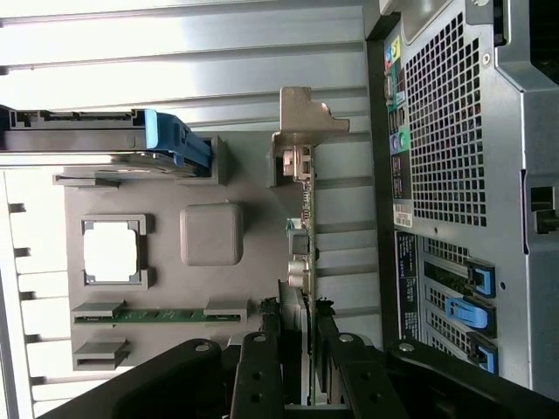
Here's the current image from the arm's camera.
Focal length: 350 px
> Of the two, the spot at <82, 257> and the spot at <192, 363>, which is closest to the camera?
The spot at <192, 363>
> How far from the camera would you say the spot at <370, 24> is?
272 millimeters
> Who's farther from the camera here, the spot at <436, 258> or the spot at <507, 282>?
The spot at <436, 258>
> Give me the range from the camera to the spot at <205, 291>.
305 millimeters
> how far between the spot at <175, 365> and the spot at <436, 258>
231 millimeters
